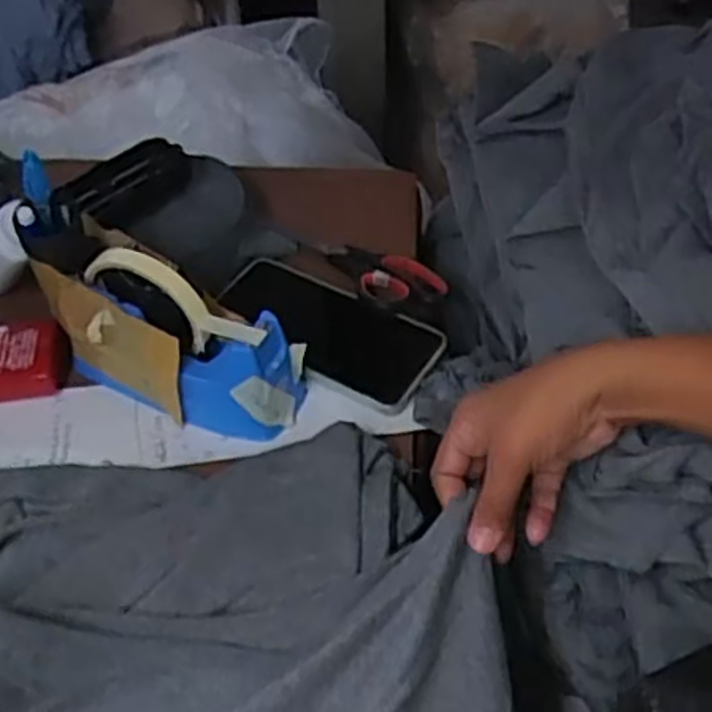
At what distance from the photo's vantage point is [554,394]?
455 millimetres

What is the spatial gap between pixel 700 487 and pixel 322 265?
315 millimetres

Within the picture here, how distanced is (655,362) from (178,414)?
0.979 ft

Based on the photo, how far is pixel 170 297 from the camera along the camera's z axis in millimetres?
543

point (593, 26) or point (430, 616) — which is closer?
point (430, 616)

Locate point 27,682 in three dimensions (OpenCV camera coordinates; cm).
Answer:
(-16.1, 16.0, 42.9)

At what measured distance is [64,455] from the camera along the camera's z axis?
1.842 ft

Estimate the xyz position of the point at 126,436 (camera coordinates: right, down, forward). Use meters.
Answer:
(-0.151, 0.053, 0.576)

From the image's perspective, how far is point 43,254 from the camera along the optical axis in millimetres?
554

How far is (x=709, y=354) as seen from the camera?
1.415 ft

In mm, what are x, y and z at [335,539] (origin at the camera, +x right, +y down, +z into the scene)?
(-12, 103, 496)

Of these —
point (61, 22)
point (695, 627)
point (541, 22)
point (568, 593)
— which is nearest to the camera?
point (695, 627)

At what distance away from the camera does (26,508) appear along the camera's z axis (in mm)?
518

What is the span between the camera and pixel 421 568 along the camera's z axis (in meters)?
0.47

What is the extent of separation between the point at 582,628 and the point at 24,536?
0.34 metres

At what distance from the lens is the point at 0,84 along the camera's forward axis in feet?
5.72

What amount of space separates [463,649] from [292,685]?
8.8cm

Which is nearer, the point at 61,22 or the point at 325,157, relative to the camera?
the point at 325,157

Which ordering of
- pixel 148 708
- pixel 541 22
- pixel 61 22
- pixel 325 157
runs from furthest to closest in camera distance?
pixel 61 22 → pixel 541 22 → pixel 325 157 → pixel 148 708

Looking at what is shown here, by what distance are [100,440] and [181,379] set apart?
7.2cm

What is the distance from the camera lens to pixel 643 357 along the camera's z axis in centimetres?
44.4

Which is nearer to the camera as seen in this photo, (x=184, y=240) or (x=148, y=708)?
(x=148, y=708)

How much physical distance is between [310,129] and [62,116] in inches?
10.11
